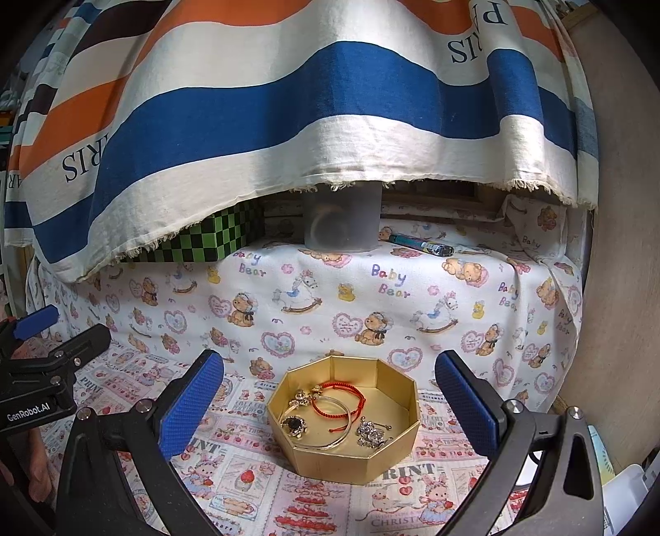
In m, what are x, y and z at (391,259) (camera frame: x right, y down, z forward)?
(0.054, -0.016, 0.221)

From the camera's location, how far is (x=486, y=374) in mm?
242

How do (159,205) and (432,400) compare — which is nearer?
(159,205)

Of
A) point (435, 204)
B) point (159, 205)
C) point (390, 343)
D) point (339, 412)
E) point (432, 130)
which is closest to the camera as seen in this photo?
point (159, 205)

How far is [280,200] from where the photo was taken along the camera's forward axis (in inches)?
12.81

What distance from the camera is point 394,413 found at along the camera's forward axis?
0.212m

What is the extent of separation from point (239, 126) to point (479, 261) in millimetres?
252

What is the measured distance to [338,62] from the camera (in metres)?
0.129

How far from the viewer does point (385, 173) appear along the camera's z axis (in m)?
0.164

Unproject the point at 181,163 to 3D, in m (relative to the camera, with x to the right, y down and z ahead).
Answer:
(-0.112, -0.086, 0.152)

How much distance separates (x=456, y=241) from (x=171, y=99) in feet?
1.132

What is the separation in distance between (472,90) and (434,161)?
0.354ft

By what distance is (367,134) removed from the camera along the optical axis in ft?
0.487

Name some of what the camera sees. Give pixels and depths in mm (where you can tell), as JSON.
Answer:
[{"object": "gold charm", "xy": [303, 396], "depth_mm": 232}, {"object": "gold octagonal box", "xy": [330, 461], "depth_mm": 135}, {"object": "thin gold bangle", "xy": [342, 437]}, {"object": "red cord bracelet", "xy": [344, 398]}, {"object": "pen", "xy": [420, 243], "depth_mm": 248}, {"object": "translucent cup", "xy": [342, 222], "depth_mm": 233}]

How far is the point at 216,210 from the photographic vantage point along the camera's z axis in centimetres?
18.9

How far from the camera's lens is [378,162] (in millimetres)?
157

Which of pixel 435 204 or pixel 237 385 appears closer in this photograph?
pixel 237 385

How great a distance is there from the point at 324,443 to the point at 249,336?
0.135 metres
